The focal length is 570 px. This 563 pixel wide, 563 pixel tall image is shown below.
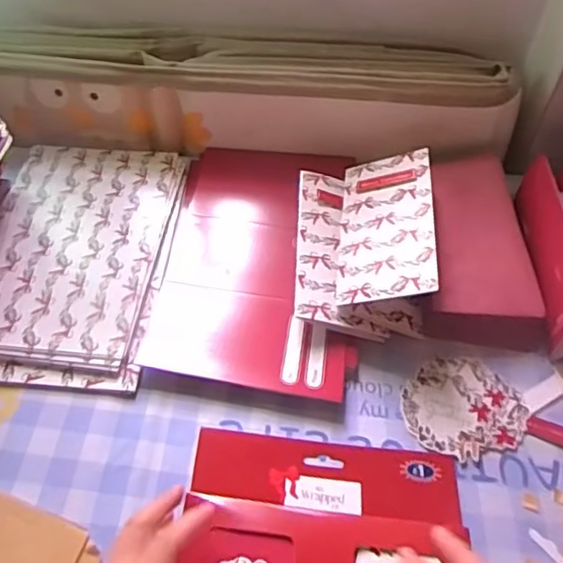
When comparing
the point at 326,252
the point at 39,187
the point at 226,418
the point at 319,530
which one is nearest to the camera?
the point at 319,530

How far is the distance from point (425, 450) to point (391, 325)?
0.100 metres

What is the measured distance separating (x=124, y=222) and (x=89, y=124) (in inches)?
5.75

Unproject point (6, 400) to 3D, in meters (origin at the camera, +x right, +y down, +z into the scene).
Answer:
(-0.227, 0.093, 0.477)

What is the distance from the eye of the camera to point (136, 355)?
50.0 centimetres

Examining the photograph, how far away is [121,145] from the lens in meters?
0.656

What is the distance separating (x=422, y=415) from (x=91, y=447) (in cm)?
26.1

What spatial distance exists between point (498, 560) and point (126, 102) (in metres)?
0.525

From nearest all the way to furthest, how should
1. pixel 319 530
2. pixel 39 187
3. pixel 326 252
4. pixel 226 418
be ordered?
pixel 319 530 → pixel 226 418 → pixel 326 252 → pixel 39 187

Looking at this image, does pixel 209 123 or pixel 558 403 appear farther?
pixel 209 123

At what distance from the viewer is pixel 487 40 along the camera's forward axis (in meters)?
0.662

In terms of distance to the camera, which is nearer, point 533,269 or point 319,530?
point 319,530

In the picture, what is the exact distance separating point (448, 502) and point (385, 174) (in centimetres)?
28.8

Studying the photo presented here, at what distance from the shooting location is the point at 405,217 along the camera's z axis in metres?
0.527

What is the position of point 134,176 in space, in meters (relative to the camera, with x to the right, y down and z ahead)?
(-0.163, -0.119, 0.613)

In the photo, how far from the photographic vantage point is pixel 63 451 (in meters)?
0.457

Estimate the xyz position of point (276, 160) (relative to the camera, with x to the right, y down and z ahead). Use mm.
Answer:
(-7, -146, 662)

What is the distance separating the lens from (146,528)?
381 mm

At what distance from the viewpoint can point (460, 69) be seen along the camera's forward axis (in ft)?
1.926

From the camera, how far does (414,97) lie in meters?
0.581

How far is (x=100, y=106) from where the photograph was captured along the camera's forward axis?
0.611m

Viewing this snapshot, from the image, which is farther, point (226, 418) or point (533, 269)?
point (533, 269)

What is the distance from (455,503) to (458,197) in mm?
274
